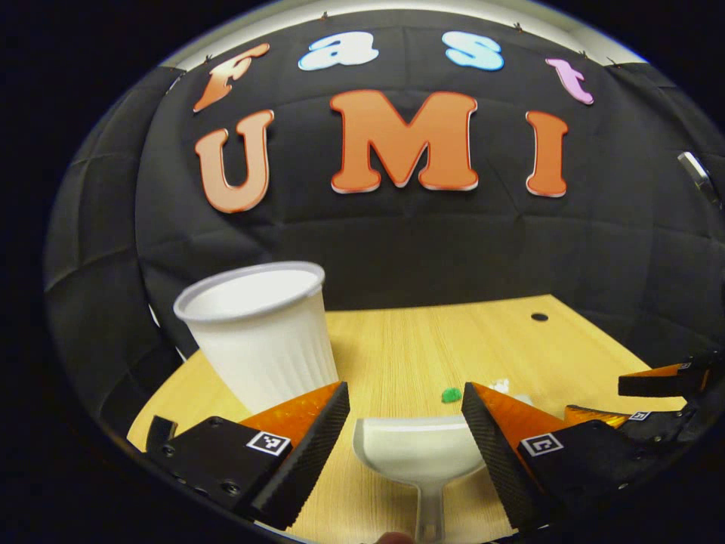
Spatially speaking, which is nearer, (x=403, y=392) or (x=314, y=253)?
(x=403, y=392)

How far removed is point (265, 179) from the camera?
0.491m

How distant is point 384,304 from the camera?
0.586 meters

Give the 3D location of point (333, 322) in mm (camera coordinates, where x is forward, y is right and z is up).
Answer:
(561, -72, -136)

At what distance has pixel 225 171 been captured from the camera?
498 mm

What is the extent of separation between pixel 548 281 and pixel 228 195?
0.885m

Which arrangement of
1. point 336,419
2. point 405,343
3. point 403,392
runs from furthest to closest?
point 405,343
point 403,392
point 336,419

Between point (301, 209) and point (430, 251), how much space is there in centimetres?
31.0

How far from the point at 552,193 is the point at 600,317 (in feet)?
1.650

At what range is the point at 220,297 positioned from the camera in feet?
1.200

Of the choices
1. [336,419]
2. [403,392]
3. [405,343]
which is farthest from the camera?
[405,343]

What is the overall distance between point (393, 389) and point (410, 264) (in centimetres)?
31.5

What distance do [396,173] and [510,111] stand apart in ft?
1.165

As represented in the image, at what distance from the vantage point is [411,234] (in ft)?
1.659

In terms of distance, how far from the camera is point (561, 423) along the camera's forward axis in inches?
2.09

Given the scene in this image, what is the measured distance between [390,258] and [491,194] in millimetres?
286

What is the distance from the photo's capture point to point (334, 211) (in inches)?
19.79

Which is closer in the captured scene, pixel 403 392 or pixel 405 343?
pixel 403 392

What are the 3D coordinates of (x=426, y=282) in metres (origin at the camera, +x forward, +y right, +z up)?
(0.550, 0.150, -0.028)

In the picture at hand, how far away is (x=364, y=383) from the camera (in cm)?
34.9

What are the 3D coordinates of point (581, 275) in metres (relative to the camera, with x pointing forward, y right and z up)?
(0.479, 0.627, -0.010)

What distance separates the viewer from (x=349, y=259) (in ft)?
1.783
